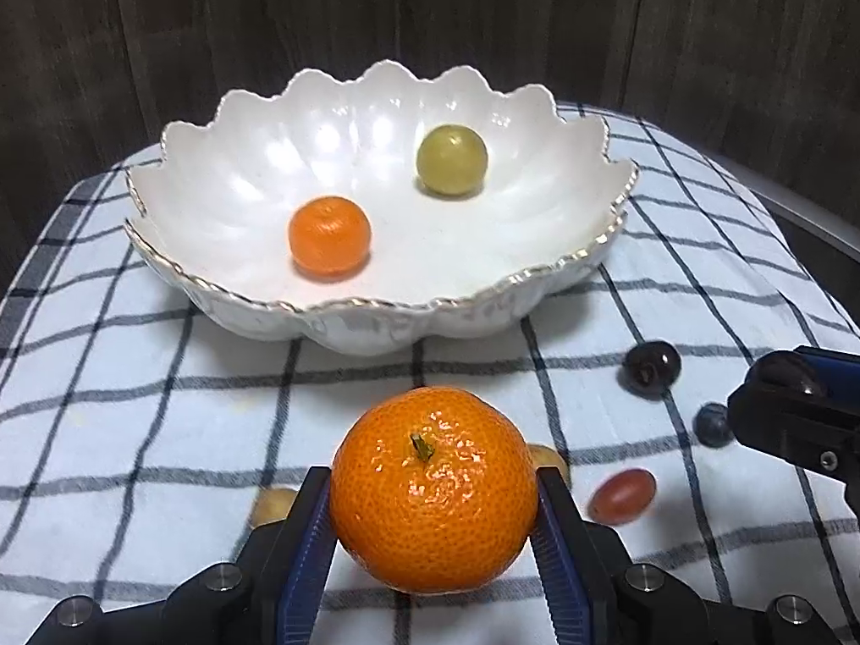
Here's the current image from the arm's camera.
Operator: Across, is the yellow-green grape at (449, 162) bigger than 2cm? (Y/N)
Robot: Y.
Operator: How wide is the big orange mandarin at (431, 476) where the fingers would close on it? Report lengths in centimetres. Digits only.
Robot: 4.3
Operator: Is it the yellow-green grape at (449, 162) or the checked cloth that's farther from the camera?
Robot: yellow-green grape
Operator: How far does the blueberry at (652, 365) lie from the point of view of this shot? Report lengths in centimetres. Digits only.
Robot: 22.1
